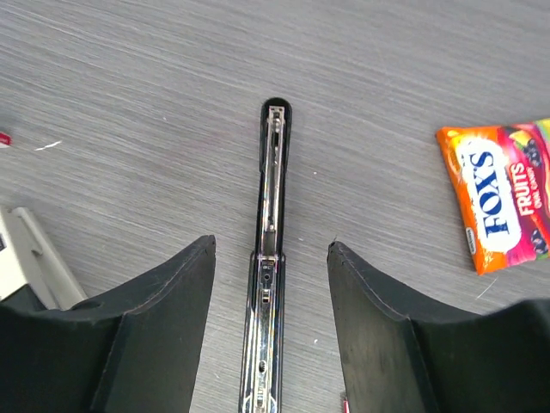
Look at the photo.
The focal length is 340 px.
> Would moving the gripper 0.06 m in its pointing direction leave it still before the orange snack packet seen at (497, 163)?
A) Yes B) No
A
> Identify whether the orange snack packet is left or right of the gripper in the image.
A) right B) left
A
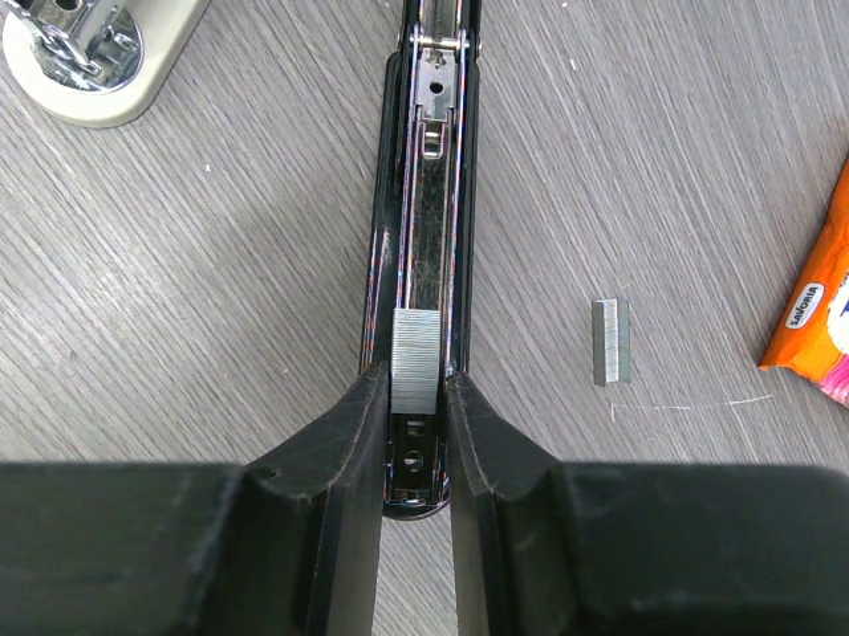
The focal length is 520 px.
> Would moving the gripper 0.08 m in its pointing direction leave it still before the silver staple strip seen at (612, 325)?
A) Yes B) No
B
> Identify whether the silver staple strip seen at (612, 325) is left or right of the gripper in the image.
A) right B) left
A
